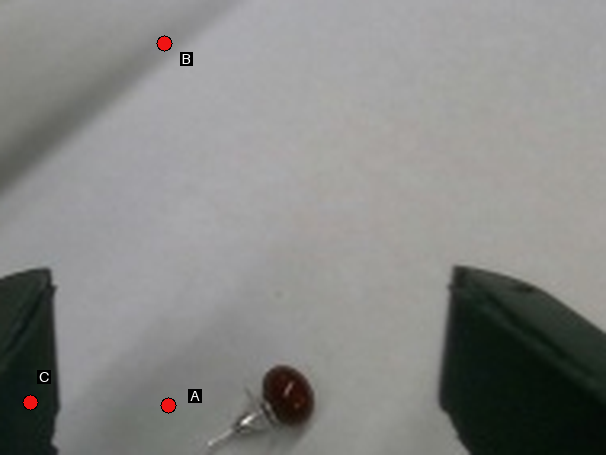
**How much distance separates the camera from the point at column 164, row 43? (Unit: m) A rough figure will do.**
0.17m.

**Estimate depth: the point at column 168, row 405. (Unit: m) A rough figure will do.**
0.13m.

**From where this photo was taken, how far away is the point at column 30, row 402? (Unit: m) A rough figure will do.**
0.08m.

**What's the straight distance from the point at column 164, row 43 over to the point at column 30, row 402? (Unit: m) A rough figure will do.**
0.11m.

